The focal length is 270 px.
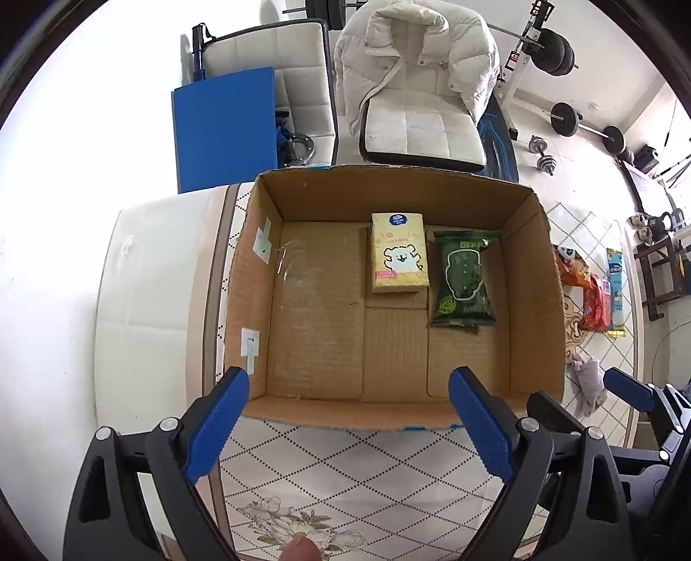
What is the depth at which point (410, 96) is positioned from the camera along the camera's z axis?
2.673ft

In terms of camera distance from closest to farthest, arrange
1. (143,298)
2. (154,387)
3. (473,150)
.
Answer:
(154,387), (143,298), (473,150)

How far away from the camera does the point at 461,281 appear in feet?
0.969

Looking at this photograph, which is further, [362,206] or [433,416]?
[362,206]

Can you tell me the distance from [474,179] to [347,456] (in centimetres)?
37.9

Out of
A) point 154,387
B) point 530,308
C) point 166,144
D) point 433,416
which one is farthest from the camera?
point 166,144

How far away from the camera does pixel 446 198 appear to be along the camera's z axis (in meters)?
0.295

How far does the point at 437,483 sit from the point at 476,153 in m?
0.934

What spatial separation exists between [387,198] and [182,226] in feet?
1.157

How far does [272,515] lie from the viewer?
281 mm

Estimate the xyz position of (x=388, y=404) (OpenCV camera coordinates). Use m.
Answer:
(0.048, 0.133, 0.295)

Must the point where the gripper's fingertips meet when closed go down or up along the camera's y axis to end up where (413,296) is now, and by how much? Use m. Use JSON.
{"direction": "up", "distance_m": 0.031}

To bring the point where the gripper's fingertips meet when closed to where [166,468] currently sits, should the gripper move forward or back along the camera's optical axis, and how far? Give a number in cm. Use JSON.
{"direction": "back", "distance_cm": 8.1}

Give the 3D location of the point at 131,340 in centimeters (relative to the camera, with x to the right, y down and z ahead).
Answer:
(-39.0, 8.3, 35.0)

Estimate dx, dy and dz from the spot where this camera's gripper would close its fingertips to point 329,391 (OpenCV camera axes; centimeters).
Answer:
(-2.3, 8.7, 18.2)

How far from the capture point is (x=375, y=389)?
1.023ft

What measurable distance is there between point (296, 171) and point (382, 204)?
0.116m

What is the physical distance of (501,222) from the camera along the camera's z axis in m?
0.328

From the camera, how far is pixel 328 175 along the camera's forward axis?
10.40 inches

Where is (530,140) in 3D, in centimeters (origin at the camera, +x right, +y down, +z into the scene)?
(119.2, -100.2, 119.8)

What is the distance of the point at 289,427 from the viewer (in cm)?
31.5

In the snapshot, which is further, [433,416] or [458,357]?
[458,357]

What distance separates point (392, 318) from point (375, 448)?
17.6 centimetres

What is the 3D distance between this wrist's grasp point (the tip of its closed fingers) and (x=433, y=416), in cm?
15.8

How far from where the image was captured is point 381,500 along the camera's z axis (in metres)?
0.284

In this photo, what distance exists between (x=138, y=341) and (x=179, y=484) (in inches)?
17.43

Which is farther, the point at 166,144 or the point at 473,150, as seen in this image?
the point at 473,150
